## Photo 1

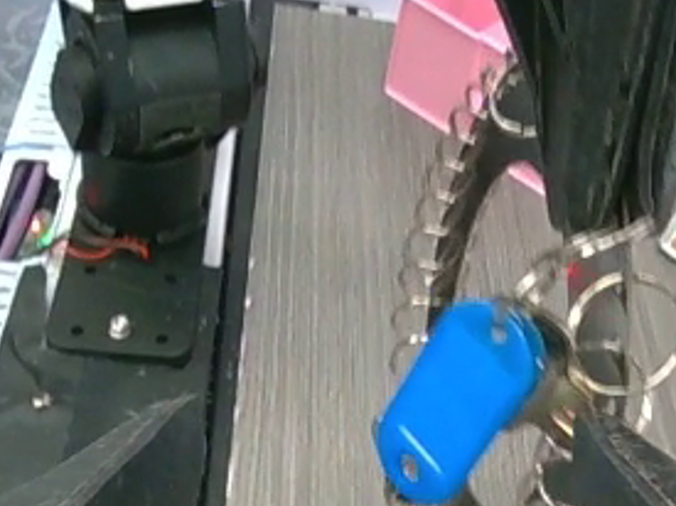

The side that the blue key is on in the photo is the right.
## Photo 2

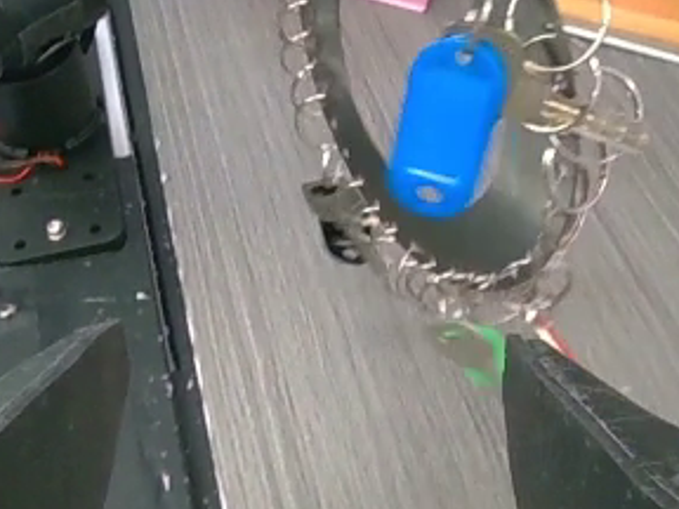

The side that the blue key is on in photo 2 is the right.
